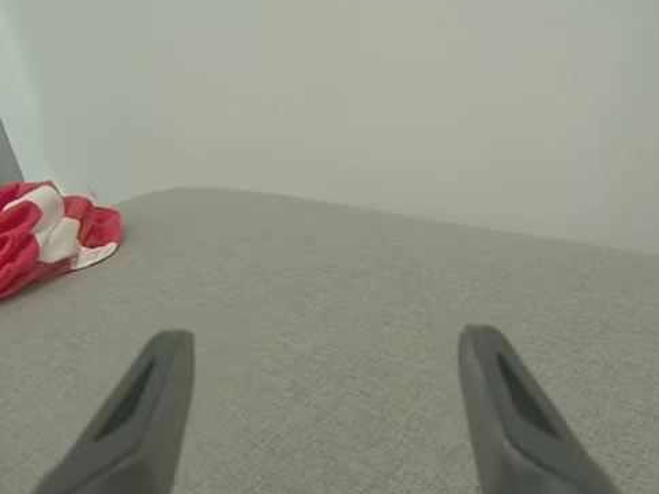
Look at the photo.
> What's the distance from my viewpoint to the surface at (612, 302)?
[A] 0.20 metres
[B] 0.33 metres
[C] 0.12 metres
[D] 0.53 metres
[B]
> distance camera the surface at (621, 456)
[A] 0.07 metres
[B] 0.04 metres
[C] 0.24 metres
[D] 0.13 metres
[C]
> please estimate depth for the surface at (654, 481)
[A] 0.48 metres
[B] 0.33 metres
[C] 0.68 metres
[D] 0.23 metres
[D]
> Find the depth of the surface at (418, 317).
[A] 0.63 metres
[B] 0.33 metres
[B]
> Which of the surface at (10, 357) or the surface at (354, 471) is the shorter distance from the camera?
[A] the surface at (354, 471)
[B] the surface at (10, 357)
[A]
> Depth to the surface at (287, 391), please.
[A] 0.61 metres
[B] 1.27 metres
[C] 2.66 metres
[D] 0.29 metres
[D]
> How far do you reckon the surface at (354, 471) is from the surface at (287, 391)?
[A] 0.06 metres
[B] 0.03 metres
[A]
